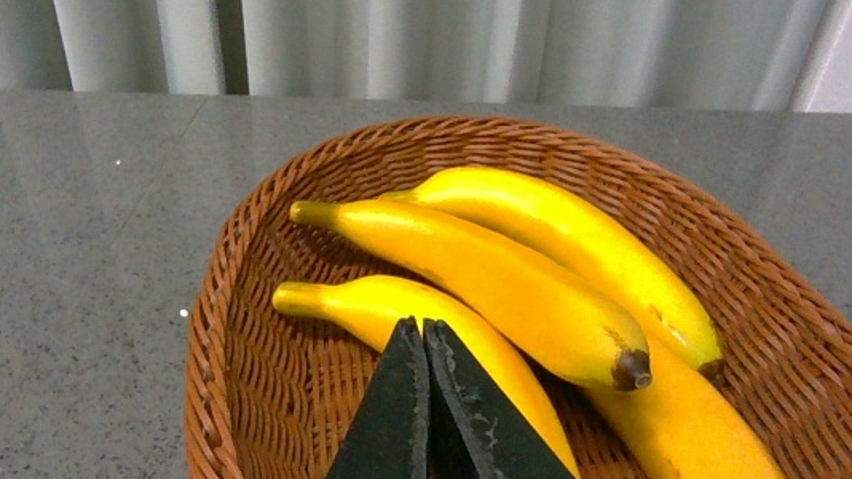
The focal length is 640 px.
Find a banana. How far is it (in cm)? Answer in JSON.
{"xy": [581, 336], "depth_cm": 22.0}
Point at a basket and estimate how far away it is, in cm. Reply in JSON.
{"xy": [276, 382], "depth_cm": 27.2}
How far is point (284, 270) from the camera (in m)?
0.328
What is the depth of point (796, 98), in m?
0.592
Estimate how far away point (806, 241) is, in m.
0.408
